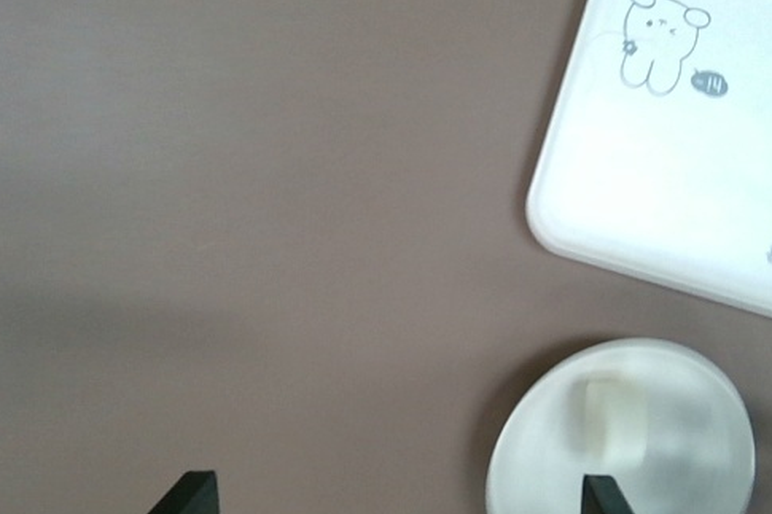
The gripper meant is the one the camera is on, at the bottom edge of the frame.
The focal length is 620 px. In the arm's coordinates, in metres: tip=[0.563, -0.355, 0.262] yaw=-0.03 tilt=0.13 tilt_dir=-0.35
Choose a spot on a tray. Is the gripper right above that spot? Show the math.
Tray: at (742, 155)
Where the gripper would land: (376, 320)
Gap right in the picture ≈ 0.260 m
Gap up in the picture ≈ 0.108 m
Picture right, in the arm's axes = (cos(yaw), sin(yaw)) = (cos(-0.03), sin(-0.03)) = (1.000, -0.030)
Picture up, in the arm's axes = (-sin(yaw), cos(yaw)) = (0.030, 1.000)
Move = gap right × picture right + gap up × picture up = 0.260 × (1.000, -0.030) + 0.108 × (0.030, 1.000) = (0.263, 0.100) m
New position = tip + move = (0.563, -0.355) + (0.263, 0.100) = (0.826, -0.255) m
Length of the move = √(0.263² + 0.100²) = 0.281 m
Lined up (within 0.02 m)? 0.281 ≥ 0.02, so no
